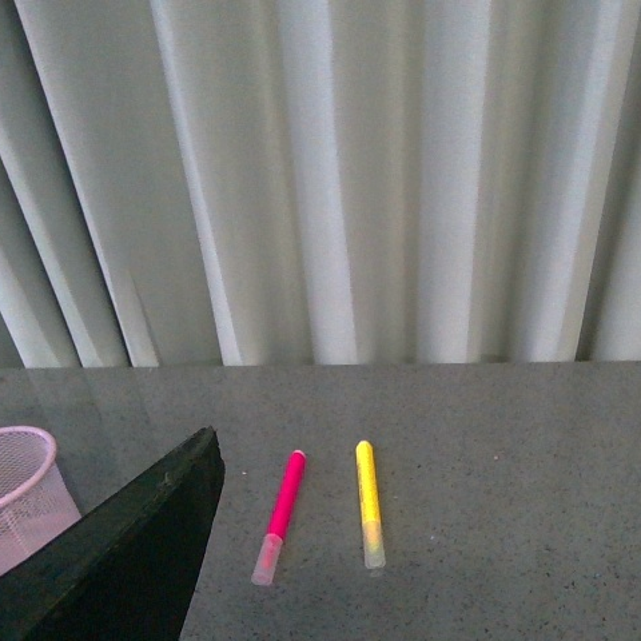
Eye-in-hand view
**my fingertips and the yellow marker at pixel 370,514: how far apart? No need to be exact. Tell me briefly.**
Around 14 inches, I'd say.

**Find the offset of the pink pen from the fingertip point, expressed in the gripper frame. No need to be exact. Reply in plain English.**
4 inches left, 11 inches down and 8 inches forward from the fingertips.

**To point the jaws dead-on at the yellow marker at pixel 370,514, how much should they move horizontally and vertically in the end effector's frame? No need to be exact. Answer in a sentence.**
To line the gripper up with the yellow marker at pixel 370,514 in its own frame, it should move 1 inch left and 11 inches down.

